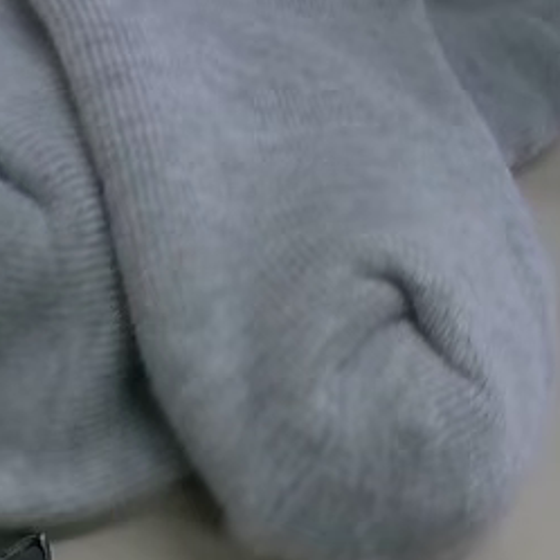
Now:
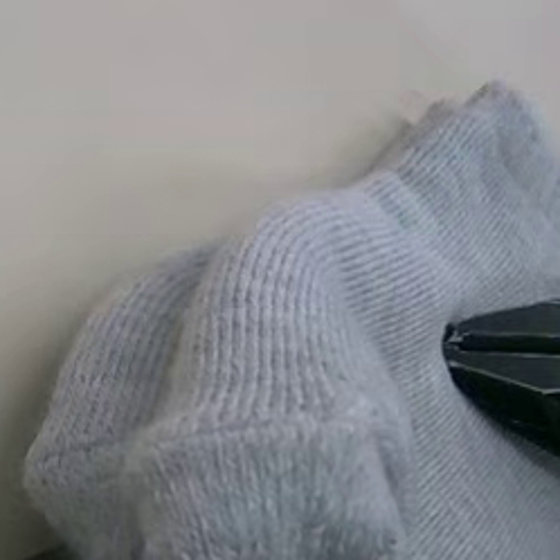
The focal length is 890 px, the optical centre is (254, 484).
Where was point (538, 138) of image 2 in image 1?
out of view
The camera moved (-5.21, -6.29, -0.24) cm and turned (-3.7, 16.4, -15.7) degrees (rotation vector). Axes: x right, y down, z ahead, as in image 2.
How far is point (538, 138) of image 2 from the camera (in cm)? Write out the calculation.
Match in image 1: out of view, so can't triangulate
Depth ≈ 18.7 cm
